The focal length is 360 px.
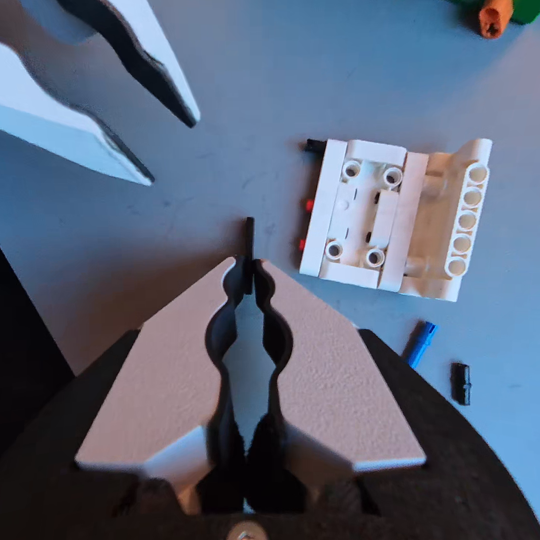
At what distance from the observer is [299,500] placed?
0.488ft

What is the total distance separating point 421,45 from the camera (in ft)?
0.510

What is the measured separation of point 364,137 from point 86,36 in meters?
0.114

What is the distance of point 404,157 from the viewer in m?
0.147

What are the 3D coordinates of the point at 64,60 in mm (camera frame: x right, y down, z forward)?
(-93, -93, 164)

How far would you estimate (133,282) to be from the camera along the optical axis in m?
0.159

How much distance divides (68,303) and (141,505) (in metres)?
0.131

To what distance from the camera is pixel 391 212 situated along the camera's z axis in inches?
5.75

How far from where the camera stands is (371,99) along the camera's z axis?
0.156m

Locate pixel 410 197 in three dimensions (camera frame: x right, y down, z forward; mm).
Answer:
(54, -27, 146)

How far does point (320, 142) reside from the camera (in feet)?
0.493

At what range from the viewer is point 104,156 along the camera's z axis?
11.6cm

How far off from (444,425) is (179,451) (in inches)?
2.04

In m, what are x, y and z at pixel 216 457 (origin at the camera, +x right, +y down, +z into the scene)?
(-0.011, 0.039, 0.070)

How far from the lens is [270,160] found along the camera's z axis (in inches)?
6.20
